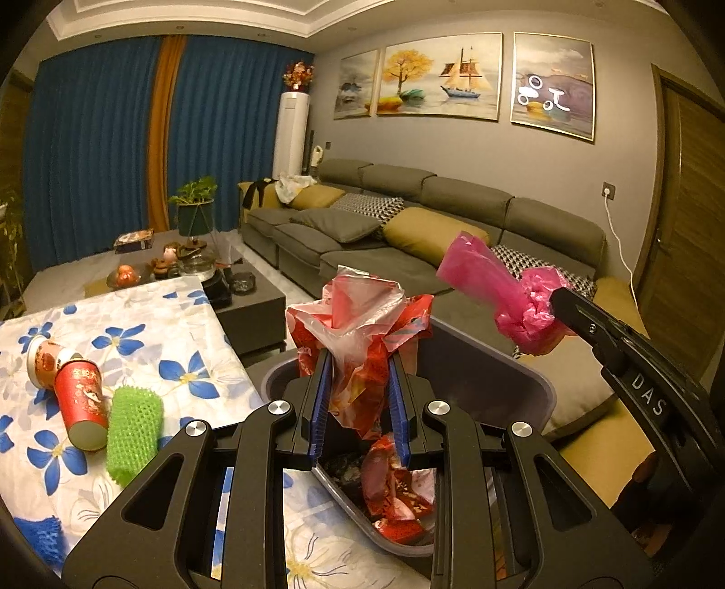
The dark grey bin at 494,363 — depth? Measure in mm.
283 millimetres
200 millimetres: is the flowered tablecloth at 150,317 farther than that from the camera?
yes
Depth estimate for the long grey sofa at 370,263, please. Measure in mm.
1470 millimetres
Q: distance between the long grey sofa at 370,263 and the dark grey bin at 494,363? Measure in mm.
1211 millimetres
